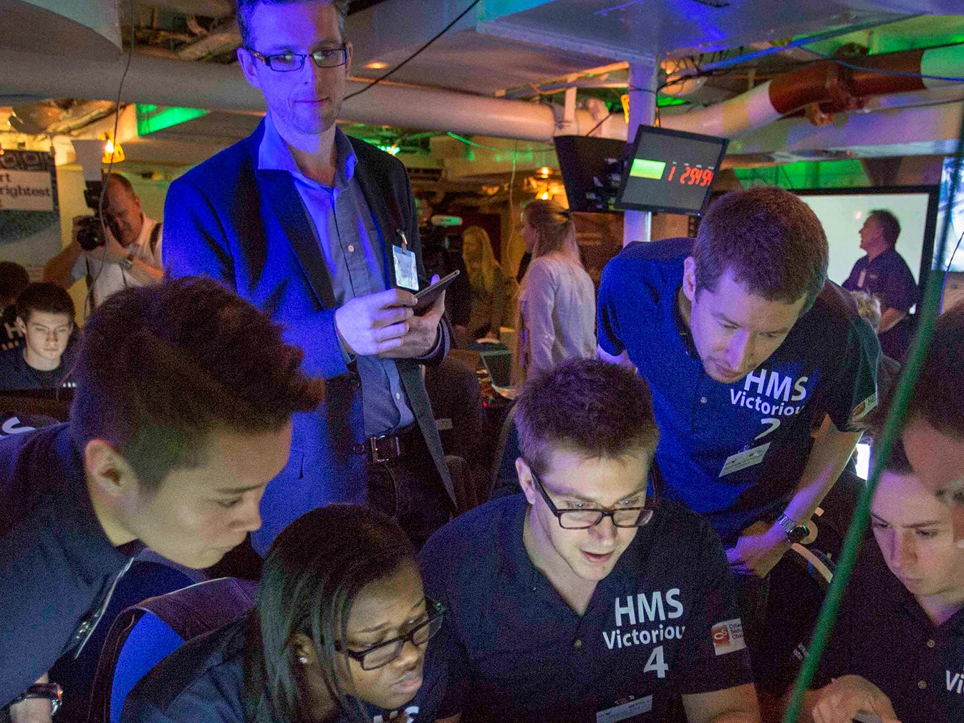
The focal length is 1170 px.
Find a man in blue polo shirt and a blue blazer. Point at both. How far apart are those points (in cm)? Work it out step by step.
Man in blue polo shirt: pixel (589, 615), depth ≈ 169.9 cm
Blue blazer: pixel (301, 298), depth ≈ 175.4 cm
Gap in the image plane ≈ 63.8 cm
Depth gap = 175.4 - 169.9 = 5.5 cm
Straight-line distance = √(gap in the image plane² + depth gap²) = √(63.8² + 5.5²) = 64.0 cm
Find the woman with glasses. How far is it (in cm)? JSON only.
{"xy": [286, 692], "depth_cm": 134.8}
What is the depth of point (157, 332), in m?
1.163
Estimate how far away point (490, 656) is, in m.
1.690
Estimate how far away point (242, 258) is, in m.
1.713
